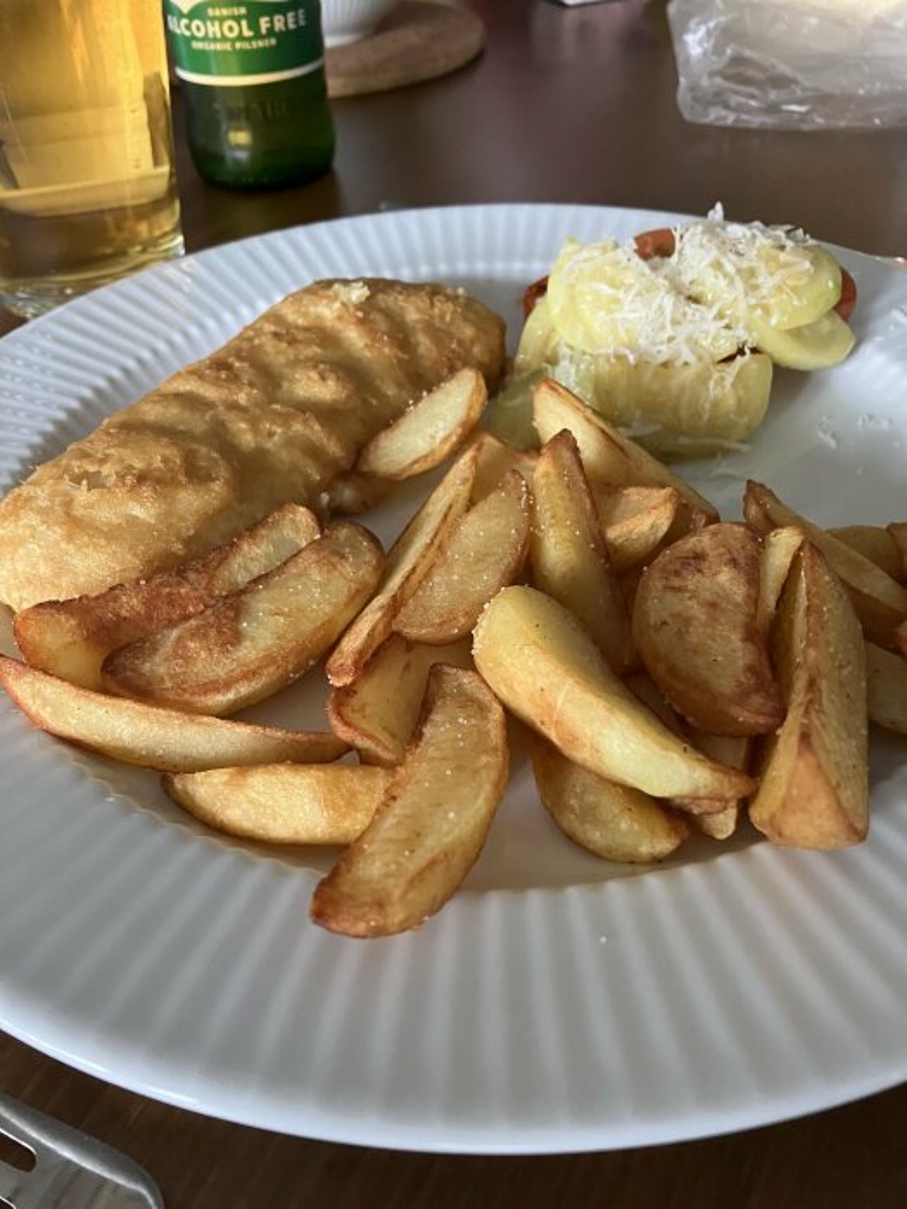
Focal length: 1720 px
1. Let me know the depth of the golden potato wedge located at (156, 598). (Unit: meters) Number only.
0.402
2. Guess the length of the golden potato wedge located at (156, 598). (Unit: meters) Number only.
0.075
